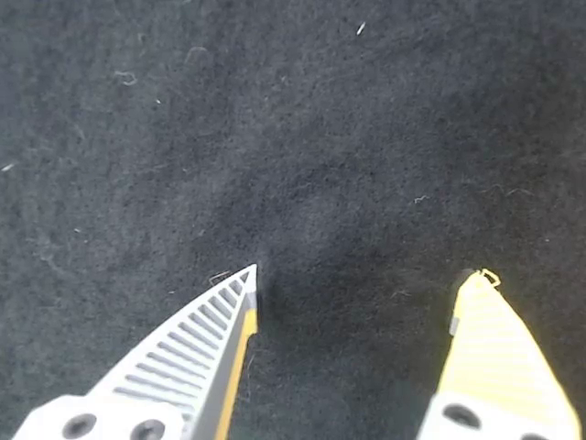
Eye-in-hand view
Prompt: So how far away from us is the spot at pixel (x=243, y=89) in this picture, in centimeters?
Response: Approximately 12.1 cm

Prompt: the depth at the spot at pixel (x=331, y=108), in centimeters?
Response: Approximately 12.2 cm

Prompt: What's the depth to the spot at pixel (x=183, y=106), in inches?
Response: Approximately 4.8 in

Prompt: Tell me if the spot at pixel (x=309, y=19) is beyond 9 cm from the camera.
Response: Yep

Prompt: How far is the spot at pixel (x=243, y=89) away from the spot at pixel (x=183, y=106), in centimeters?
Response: Approximately 1.8 cm

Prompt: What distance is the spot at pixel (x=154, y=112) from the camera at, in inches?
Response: Approximately 4.8 in

